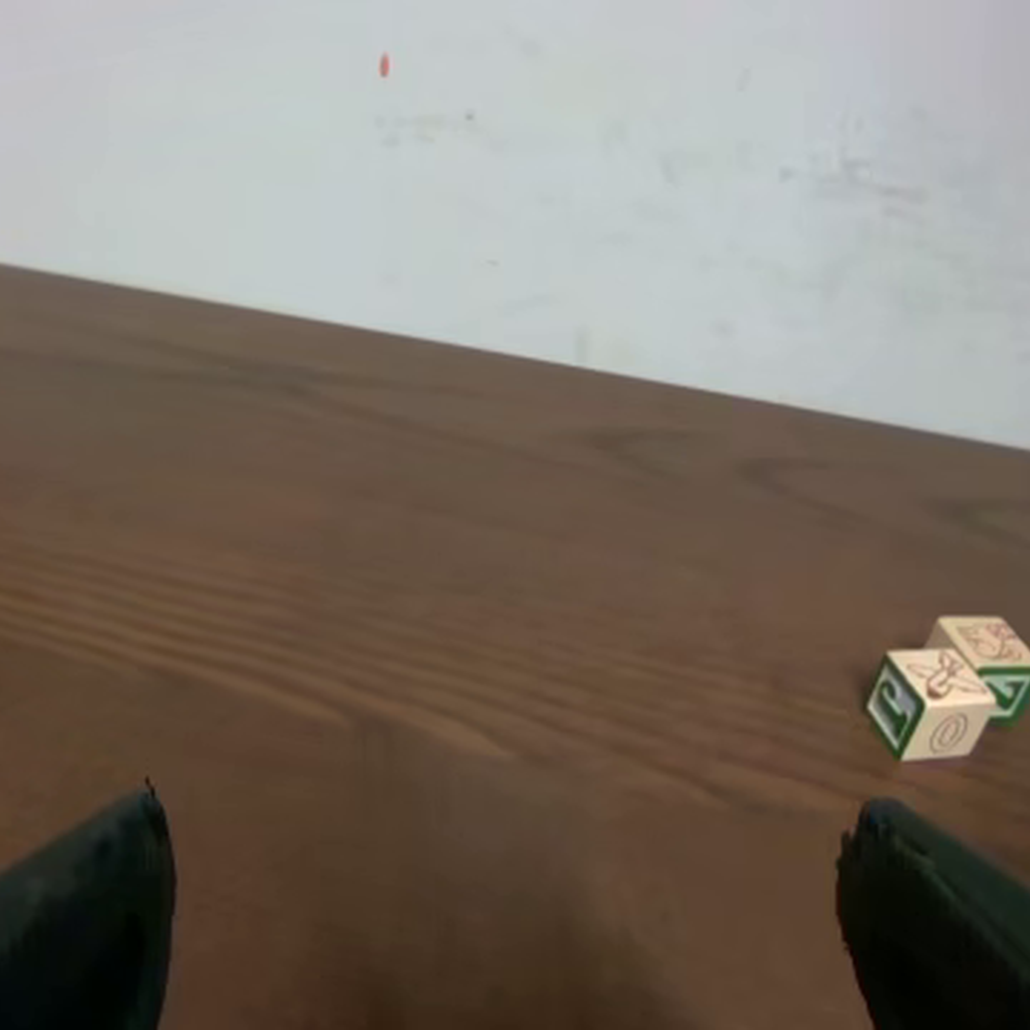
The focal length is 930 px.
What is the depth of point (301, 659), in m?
0.355
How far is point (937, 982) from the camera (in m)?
0.078
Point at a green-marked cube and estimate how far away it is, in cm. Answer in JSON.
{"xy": [1002, 659], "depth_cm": 35.3}
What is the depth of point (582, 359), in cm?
61.1
